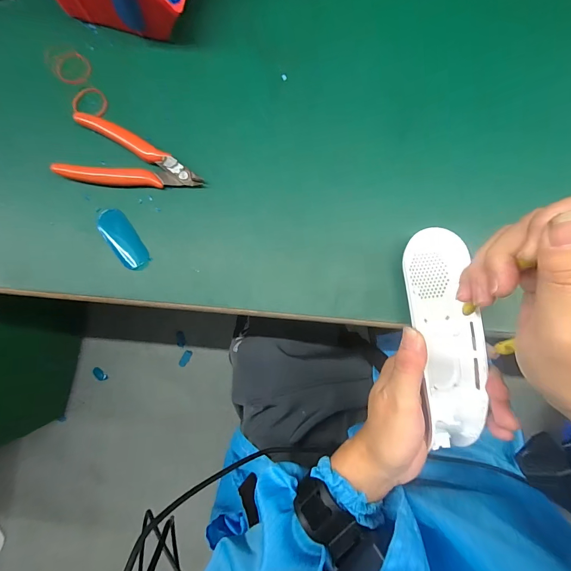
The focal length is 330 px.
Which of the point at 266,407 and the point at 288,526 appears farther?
the point at 266,407

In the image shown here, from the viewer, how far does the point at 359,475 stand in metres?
0.25

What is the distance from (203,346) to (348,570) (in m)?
0.85

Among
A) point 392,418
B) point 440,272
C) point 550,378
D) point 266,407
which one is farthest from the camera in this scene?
point 266,407

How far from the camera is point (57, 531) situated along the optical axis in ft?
3.65

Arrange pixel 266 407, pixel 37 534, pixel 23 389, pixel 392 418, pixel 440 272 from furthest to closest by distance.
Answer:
pixel 37 534 > pixel 23 389 > pixel 266 407 > pixel 440 272 > pixel 392 418

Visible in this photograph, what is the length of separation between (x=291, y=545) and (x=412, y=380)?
0.16 metres

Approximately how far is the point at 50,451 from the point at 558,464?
1288 millimetres

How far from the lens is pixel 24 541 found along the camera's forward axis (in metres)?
1.07

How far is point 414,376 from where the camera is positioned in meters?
0.23

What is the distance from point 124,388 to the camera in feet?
3.49

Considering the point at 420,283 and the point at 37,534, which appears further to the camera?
the point at 37,534

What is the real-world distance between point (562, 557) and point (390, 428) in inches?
9.92

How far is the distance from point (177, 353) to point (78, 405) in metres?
0.35

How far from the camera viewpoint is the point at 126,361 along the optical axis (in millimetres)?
1005

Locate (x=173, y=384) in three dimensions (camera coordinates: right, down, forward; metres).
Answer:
(-0.364, 0.321, 1.053)

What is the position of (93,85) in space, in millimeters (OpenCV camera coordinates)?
(-170, -177, 288)

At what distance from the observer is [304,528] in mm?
257

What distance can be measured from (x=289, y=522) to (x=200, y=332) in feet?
2.64

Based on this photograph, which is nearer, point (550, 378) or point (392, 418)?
point (550, 378)

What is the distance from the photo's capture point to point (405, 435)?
0.23m

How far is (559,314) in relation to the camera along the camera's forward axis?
15.2 centimetres

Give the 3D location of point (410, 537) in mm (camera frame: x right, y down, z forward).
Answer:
(84, 169, 218)
